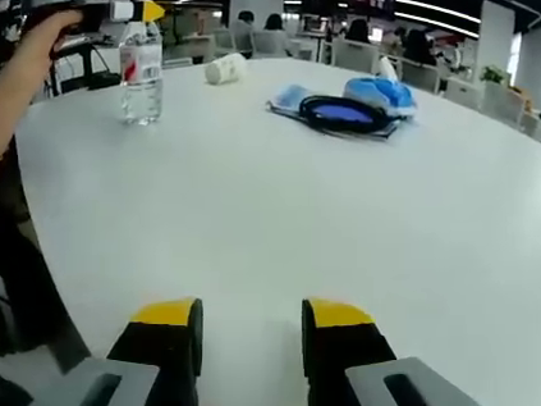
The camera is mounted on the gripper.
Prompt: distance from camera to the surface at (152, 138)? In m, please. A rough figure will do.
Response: 0.31 m

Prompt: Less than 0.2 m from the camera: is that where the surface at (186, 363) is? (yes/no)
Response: Yes

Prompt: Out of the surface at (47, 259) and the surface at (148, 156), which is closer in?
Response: The surface at (47, 259)

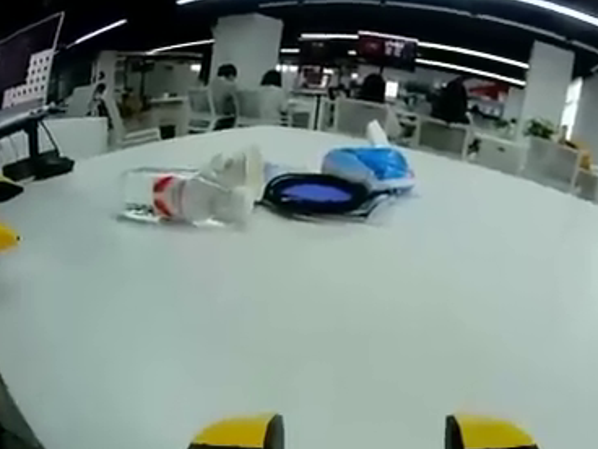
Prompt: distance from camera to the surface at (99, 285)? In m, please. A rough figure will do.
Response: 0.26 m

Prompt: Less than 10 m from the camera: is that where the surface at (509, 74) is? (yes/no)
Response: Yes

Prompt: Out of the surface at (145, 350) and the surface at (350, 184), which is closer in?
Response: The surface at (145, 350)

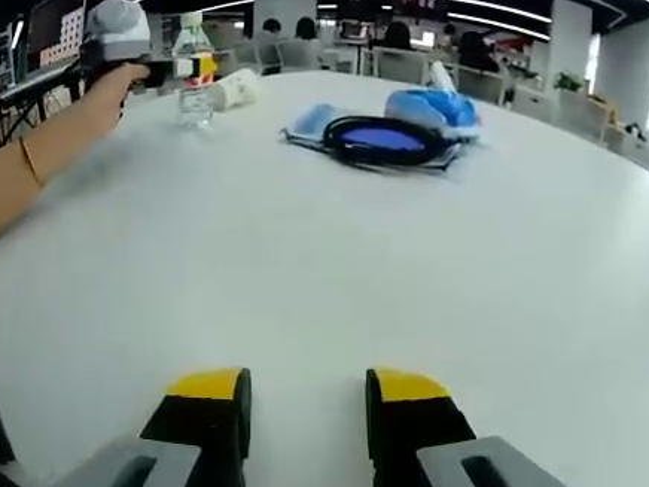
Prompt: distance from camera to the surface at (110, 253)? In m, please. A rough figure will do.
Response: 0.19 m

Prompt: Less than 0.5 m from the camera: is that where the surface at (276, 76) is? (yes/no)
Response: No

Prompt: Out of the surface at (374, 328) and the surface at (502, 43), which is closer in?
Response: The surface at (374, 328)

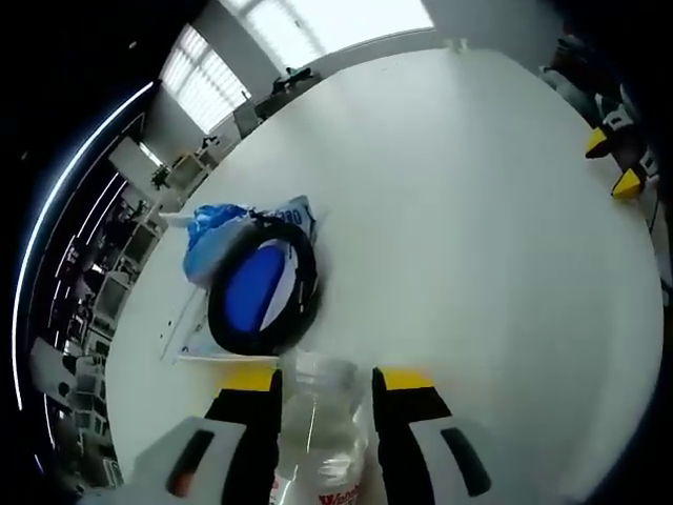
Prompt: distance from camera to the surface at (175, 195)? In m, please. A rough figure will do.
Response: 2.25 m

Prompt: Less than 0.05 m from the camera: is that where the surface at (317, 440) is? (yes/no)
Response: No

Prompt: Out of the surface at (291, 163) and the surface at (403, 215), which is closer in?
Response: The surface at (403, 215)

